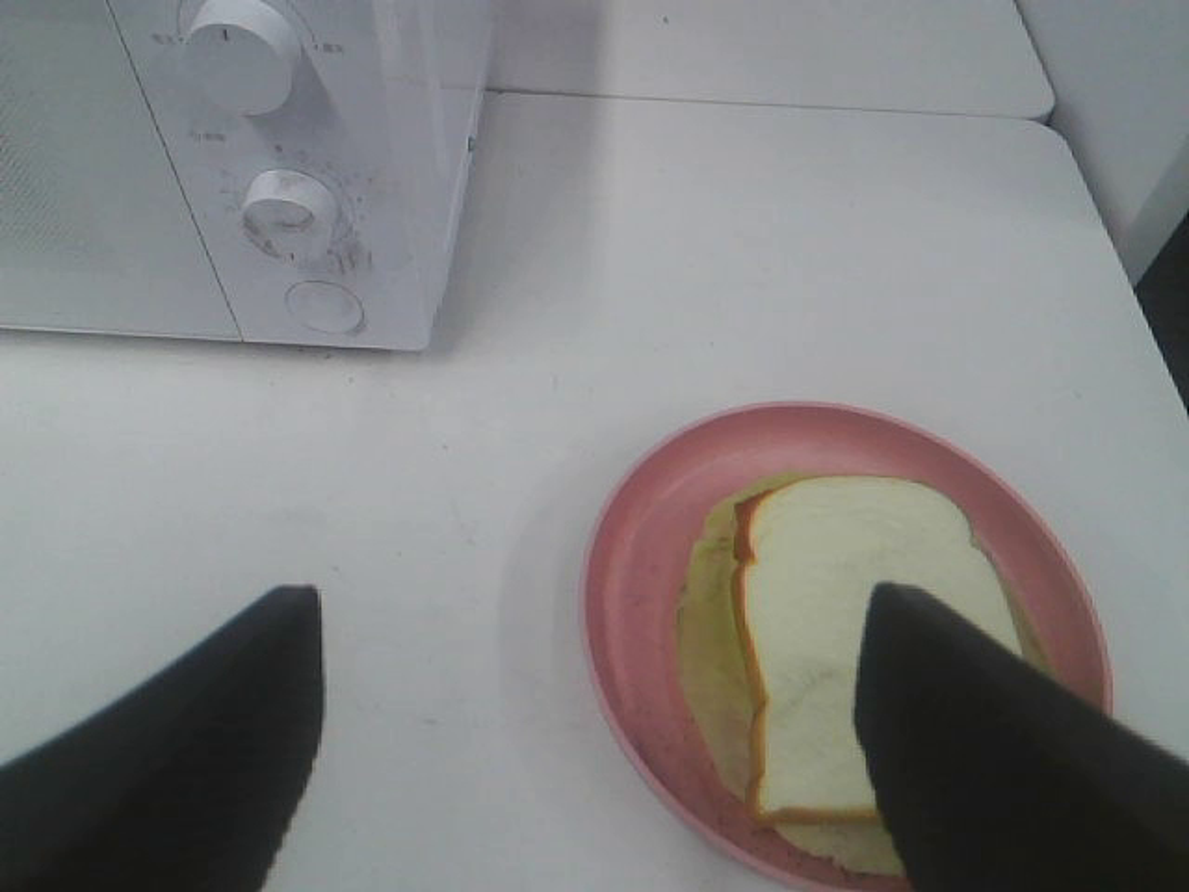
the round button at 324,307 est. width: 35 millimetres.
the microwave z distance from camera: 375 millimetres.
